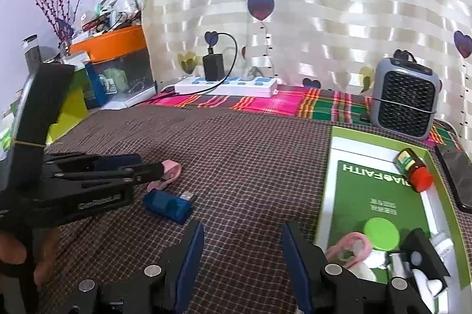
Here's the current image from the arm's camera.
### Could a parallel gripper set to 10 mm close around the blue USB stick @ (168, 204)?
no

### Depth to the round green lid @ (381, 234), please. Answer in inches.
Maybe 5.9 in.

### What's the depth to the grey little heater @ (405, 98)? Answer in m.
Roughly 0.274 m.

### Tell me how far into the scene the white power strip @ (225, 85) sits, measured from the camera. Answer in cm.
Somewhere near 49.4 cm.

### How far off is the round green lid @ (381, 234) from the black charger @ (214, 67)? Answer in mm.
Close to 487 mm.

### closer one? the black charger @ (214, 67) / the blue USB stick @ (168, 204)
Pretty sure it's the blue USB stick.

